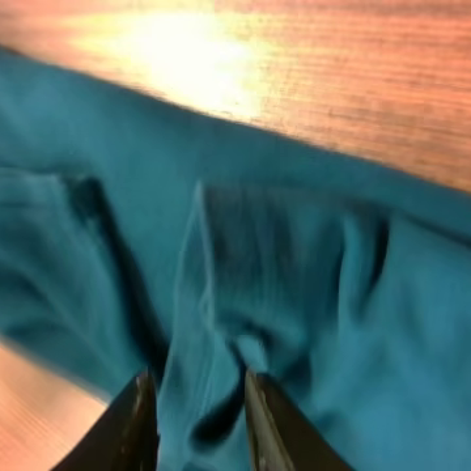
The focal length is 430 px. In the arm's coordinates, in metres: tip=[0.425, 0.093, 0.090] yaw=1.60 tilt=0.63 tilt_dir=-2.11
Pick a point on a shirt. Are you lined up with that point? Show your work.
Shirt: pixel (346, 301)
Where the gripper would land if lowered straight down: (333, 297)
Offset right in the picture ≈ 0.006 m
Offset up in the picture ≈ -0.001 m
Picture right, in the arm's axes = (cos(yaw), sin(yaw)) = (cos(1.60), sin(1.60)) = (-0.029, 1.000)
Picture up, in the arm's axes = (-sin(yaw), cos(yaw)) = (-1.000, -0.029)
Move = offset right × picture right + offset up × picture up = 0.006 × (-0.029, 1.000) + (-0.001) × (-1.000, -0.029) = (0.001, 0.006) m
Goal = tip + move = (0.425, 0.093) + (0.001, 0.006) = (0.426, 0.099) m
Length of the move = √(0.001² + 0.006²) = 0.006 m
Lined up (within 0.02 m)? 0.006 < 0.02, so yes
